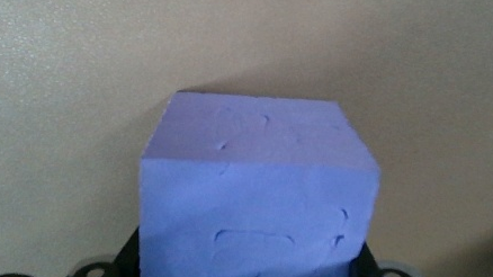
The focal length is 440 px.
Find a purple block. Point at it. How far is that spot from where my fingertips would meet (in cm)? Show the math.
Where the fingertips would meet: at (250, 246), depth: about 16.4 cm
Purple block: at (258, 186), depth: about 11.5 cm
Forward = object depth - fingertip depth = 11.5 - 16.4 = -4.9 cm
Right of the fingertips: about 0.5 cm
Down from the fingertips: about -3.5 cm
Total distance = sqrt(forward^2 + right^2 + down^2) = sqrt((-4.9)^2 + 0.5^2 + (-3.5)^2) = 6.0 cm
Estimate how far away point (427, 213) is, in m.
0.19
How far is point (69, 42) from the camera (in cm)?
15.4
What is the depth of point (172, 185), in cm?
11.2
